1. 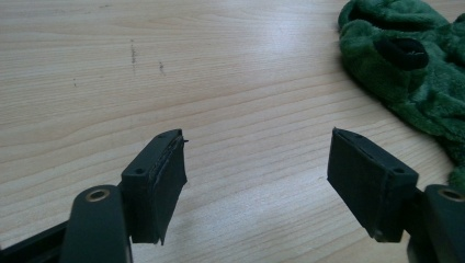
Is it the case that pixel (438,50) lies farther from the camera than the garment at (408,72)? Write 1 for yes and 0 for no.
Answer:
1
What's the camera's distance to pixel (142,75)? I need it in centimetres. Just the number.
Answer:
18.6
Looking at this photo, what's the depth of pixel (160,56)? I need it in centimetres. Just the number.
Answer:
19.9
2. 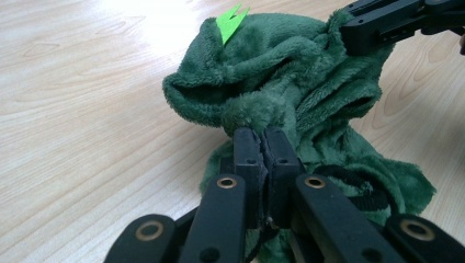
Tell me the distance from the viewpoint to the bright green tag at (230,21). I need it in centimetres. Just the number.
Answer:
14.9
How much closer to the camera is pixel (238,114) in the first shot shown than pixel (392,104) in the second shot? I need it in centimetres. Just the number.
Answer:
9.1
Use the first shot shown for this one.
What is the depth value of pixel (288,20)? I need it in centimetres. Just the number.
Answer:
24.6
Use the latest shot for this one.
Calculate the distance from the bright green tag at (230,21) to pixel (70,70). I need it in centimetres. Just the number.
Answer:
17.2
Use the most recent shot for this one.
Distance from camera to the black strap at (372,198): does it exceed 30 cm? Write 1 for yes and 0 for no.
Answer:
0
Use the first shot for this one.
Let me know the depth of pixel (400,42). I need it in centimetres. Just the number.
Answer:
17.3
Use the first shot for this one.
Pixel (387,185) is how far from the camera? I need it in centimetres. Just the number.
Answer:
6.7
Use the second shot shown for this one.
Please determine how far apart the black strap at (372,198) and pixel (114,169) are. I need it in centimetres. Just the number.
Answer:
18.4
